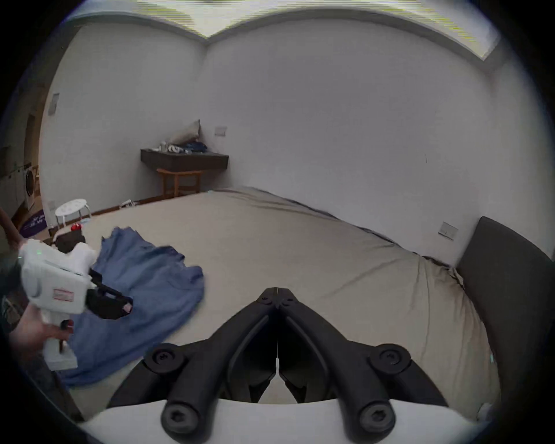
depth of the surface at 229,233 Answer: 66.5 cm, roughly.
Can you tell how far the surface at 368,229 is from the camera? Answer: It's 109.1 cm away.
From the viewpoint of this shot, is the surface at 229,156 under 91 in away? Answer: Yes.
